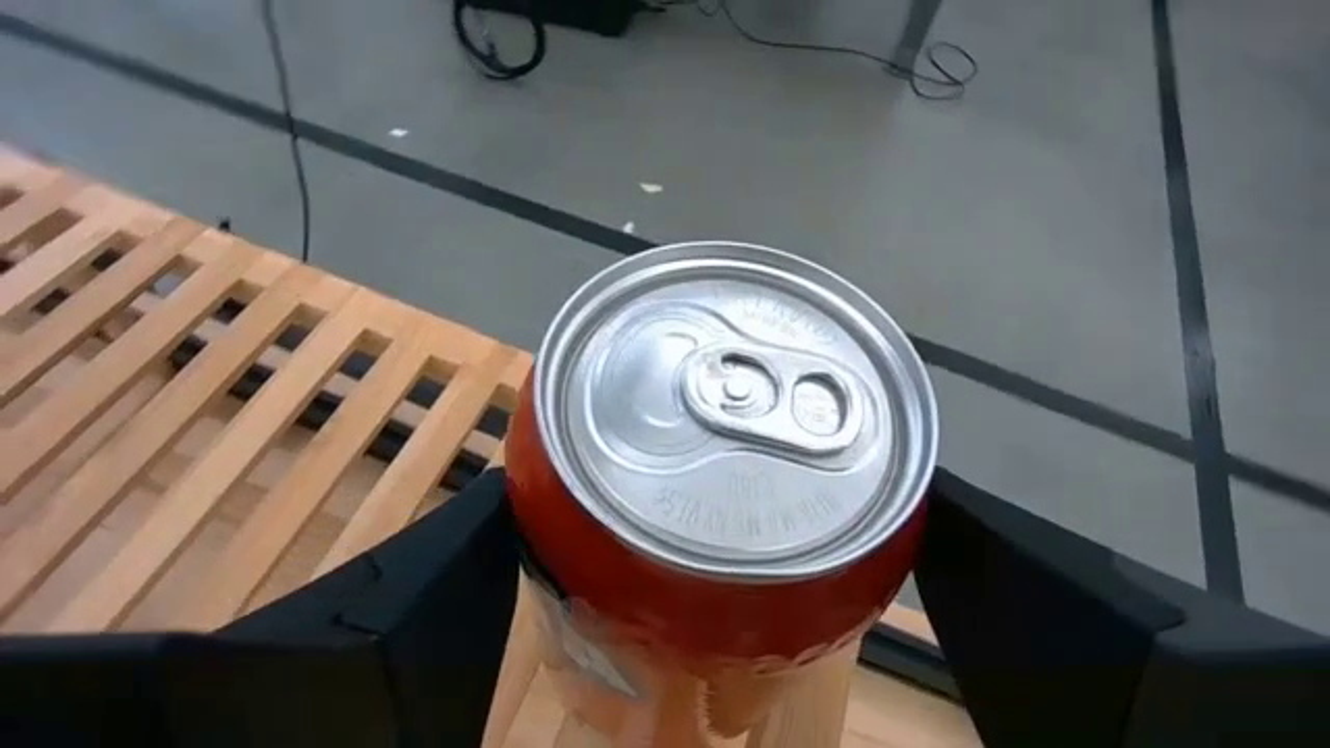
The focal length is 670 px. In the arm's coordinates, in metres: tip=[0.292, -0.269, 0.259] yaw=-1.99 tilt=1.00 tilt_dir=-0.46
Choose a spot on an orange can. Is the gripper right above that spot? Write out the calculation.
Orange can: at (717, 416)
Spot straight below the gripper: (724, 491)
Offset right in the picture ≈ -0.005 m
Offset up in the picture ≈ -0.003 m
Picture right, in the arm's axes = (cos(yaw), sin(yaw)) = (cos(-1.99), sin(-1.99)) = (-0.407, -0.913)
Picture up, in the arm's axes = (-sin(yaw), cos(yaw)) = (0.913, -0.407)
Move = offset right × picture right + offset up × picture up = -0.005 × (-0.407, -0.913) + (-0.003) × (0.913, -0.407) = (-0.001, 0.006) m
New position = tip + move = (0.292, -0.269) + (-0.001, 0.006) = (0.291, -0.263) m
Length of the move = √((-0.001)² + 0.006²) = 0.006 m
Lined up (within 0.02 m)? 0.006 < 0.02, so yes
